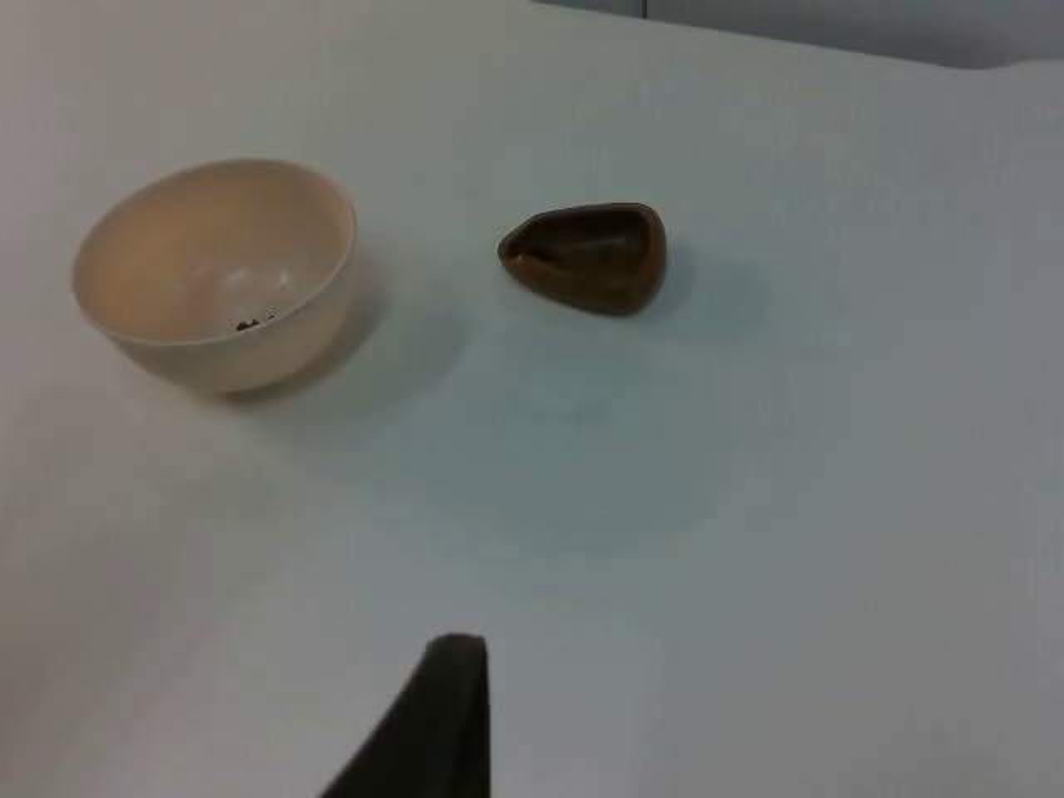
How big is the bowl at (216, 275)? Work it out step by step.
True size ≈ 14.1 cm
Edges: (73, 275), (353, 275)
Apparent size = 353 − 73 = 280 px
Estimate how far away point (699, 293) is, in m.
0.567
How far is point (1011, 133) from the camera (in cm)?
63.4
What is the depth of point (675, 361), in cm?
53.5
